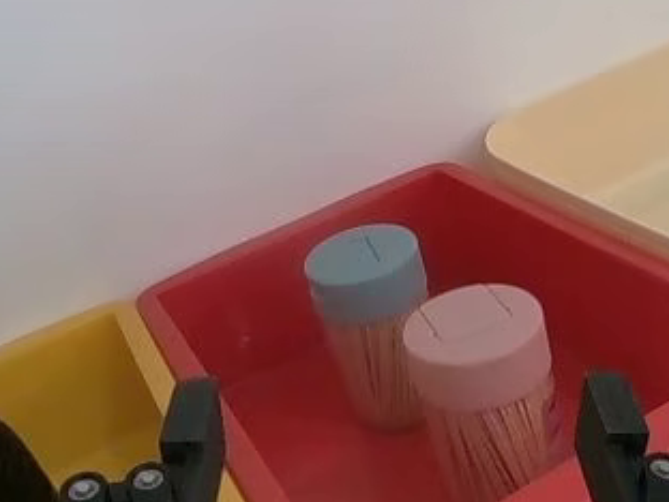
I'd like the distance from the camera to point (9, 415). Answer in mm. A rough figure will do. 397
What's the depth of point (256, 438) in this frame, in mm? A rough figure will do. 395
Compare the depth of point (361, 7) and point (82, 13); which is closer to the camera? point (82, 13)
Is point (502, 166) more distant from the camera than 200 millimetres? yes
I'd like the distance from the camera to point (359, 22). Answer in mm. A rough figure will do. 448
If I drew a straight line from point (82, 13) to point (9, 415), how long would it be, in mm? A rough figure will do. 185
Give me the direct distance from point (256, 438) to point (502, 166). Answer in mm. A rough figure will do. 188
